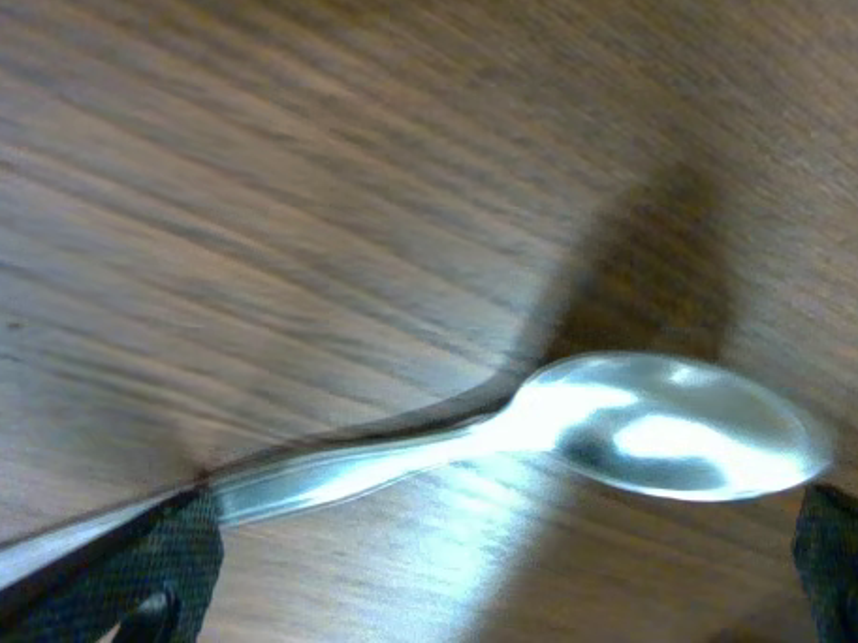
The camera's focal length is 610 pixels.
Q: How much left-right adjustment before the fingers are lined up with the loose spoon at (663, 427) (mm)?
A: About 25 millimetres to the right, I think.
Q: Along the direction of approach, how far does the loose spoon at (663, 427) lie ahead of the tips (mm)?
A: The loose spoon at (663, 427) is 10 millimetres ahead.
